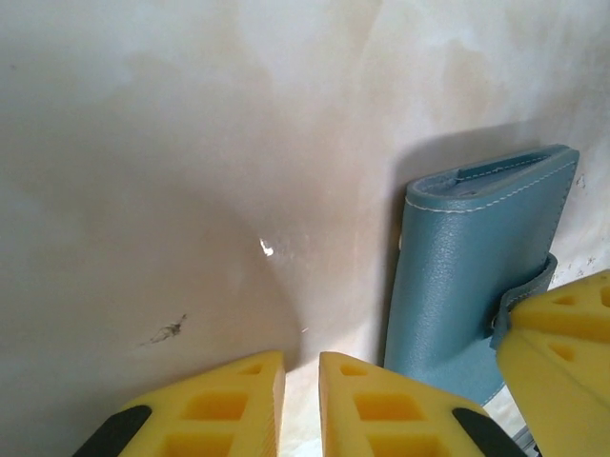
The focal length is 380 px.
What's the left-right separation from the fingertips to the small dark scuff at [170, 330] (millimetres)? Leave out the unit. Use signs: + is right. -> -26
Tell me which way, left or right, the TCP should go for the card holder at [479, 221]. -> right
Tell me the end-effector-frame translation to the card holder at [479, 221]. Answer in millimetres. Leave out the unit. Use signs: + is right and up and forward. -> [44, 34, 15]
